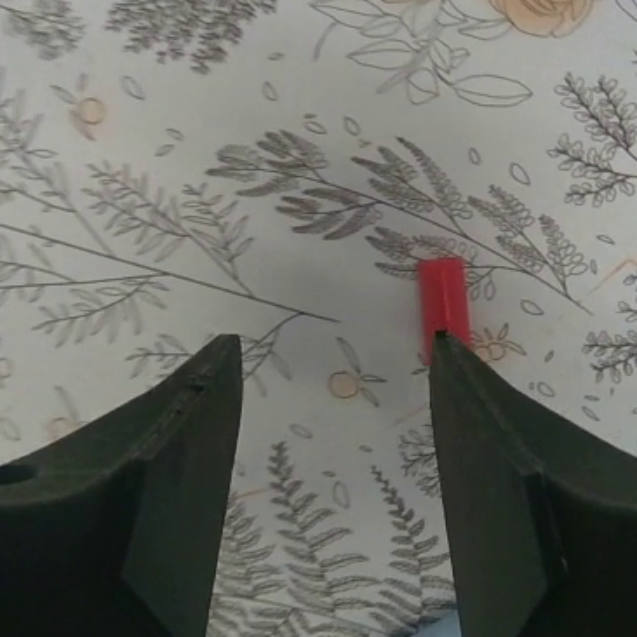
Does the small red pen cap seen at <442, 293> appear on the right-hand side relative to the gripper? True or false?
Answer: true
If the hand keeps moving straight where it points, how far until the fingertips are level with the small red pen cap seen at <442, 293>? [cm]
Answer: around 3.2 cm
